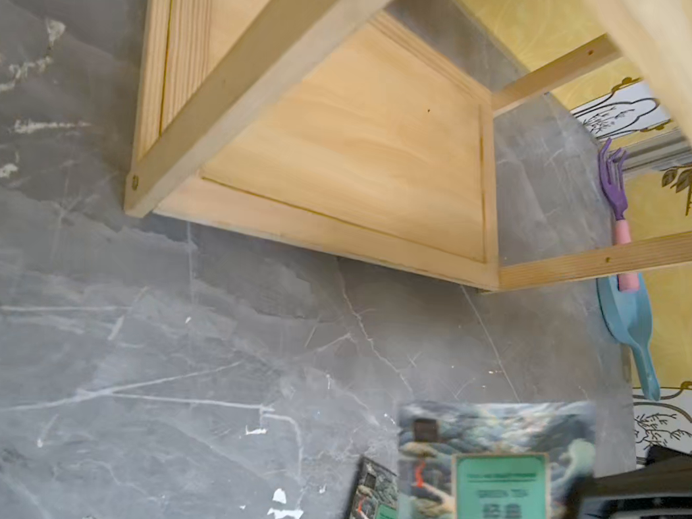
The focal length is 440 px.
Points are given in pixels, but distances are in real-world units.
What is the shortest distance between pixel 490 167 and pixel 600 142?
0.398 metres

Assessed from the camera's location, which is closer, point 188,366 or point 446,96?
point 188,366

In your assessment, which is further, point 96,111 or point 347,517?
point 347,517

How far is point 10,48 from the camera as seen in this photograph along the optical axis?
8.24 inches

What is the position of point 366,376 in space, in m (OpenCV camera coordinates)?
(0.015, 0.078, 0.306)

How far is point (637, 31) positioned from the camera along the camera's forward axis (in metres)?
0.099

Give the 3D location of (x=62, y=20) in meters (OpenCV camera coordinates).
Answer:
(-0.133, -0.104, 0.225)

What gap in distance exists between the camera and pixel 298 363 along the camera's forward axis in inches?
10.75

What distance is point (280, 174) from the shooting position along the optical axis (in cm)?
26.4

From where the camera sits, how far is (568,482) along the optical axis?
0.524 feet

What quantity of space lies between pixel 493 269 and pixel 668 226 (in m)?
0.517

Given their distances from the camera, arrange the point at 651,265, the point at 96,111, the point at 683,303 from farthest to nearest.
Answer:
the point at 683,303 > the point at 651,265 > the point at 96,111

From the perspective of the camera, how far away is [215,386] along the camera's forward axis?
0.238 meters

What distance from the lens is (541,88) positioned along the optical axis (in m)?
0.393

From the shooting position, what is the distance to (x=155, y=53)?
0.231 meters

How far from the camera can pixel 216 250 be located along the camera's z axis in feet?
0.828

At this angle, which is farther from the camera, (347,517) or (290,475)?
(347,517)

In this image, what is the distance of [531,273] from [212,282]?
0.858ft

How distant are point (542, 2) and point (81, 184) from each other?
19.86 inches

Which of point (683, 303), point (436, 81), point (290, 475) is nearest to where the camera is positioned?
point (290, 475)

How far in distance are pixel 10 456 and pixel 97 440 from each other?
0.031 m

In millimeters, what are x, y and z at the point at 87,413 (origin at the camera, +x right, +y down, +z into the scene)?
(-116, 66, 199)

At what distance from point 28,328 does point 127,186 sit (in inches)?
2.90
